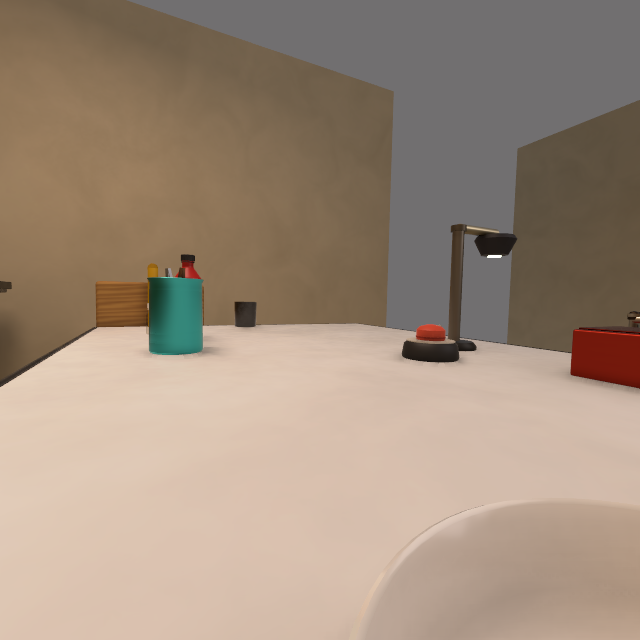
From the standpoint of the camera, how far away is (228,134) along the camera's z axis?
2.585m

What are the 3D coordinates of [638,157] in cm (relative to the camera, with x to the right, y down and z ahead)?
(295.7, -150.9, 324.8)

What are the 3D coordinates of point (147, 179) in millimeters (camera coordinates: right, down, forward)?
(-1171, -954, 2375)

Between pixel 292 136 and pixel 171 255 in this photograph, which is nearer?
pixel 171 255

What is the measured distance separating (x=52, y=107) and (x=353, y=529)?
9.557 feet

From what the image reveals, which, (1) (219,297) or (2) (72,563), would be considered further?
(1) (219,297)

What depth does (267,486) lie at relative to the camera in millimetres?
213

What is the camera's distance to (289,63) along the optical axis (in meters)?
2.750

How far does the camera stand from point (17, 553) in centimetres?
15.4

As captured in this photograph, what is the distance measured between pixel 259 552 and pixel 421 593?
0.311 ft

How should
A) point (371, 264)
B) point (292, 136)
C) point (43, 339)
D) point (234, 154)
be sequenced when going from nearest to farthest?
point (43, 339)
point (234, 154)
point (292, 136)
point (371, 264)

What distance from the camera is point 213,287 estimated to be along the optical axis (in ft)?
8.559

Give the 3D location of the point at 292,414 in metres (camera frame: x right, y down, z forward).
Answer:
(-0.027, 0.093, 0.346)

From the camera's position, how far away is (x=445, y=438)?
293 millimetres

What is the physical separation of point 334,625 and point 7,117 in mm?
2949

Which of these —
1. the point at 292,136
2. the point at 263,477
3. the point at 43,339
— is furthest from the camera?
the point at 292,136

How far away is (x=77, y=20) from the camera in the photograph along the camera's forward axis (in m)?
2.155

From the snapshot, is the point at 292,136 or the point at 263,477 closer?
the point at 263,477

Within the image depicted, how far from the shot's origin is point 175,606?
13.0 cm

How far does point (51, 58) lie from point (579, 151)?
15.233 ft

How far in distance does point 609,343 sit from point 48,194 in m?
2.775

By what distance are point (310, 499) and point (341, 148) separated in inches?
126.39

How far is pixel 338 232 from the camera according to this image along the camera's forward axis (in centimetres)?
303.3
